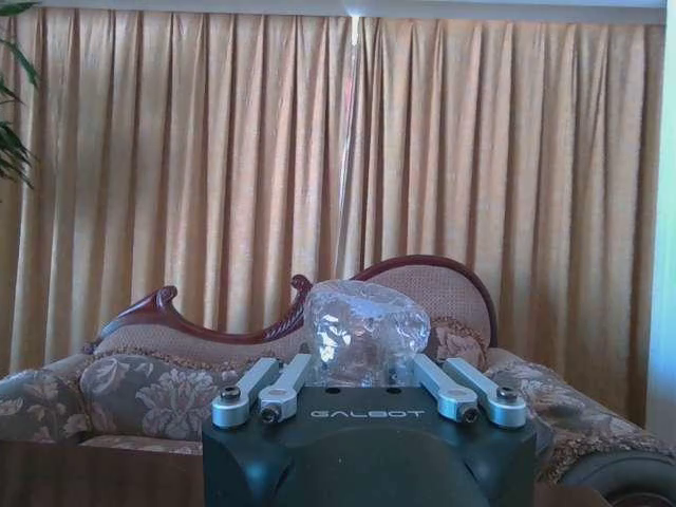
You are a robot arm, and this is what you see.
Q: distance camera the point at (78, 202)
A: 228.2 centimeters
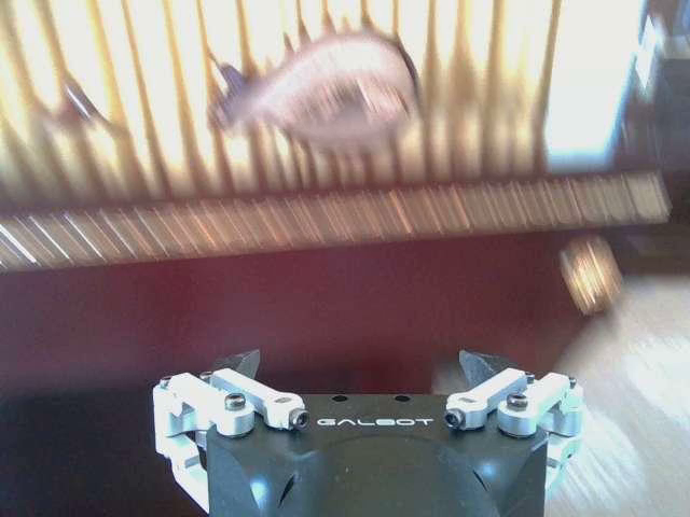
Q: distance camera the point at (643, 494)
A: 90.8 centimeters
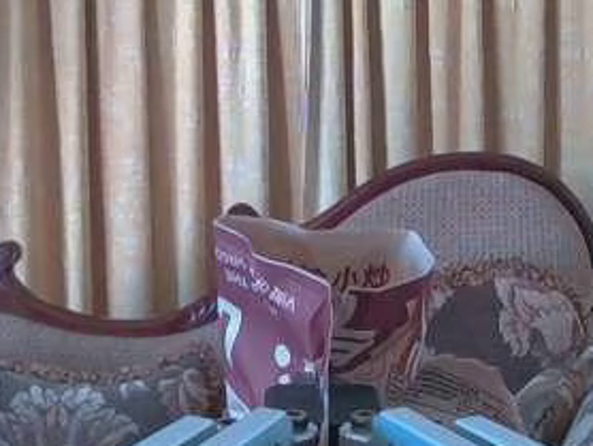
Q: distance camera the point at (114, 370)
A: 181.2 centimeters
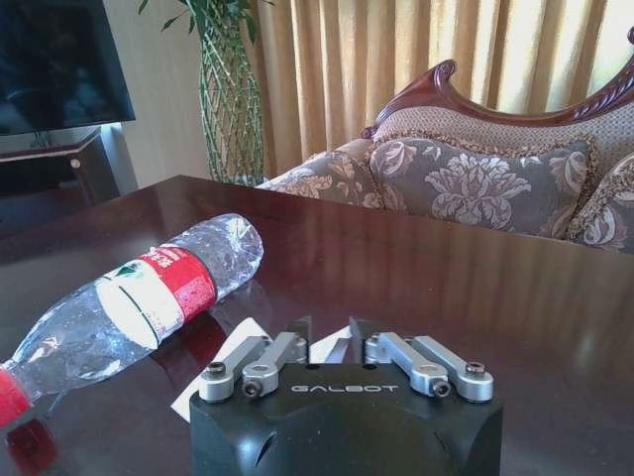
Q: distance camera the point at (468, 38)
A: 181.0 centimeters
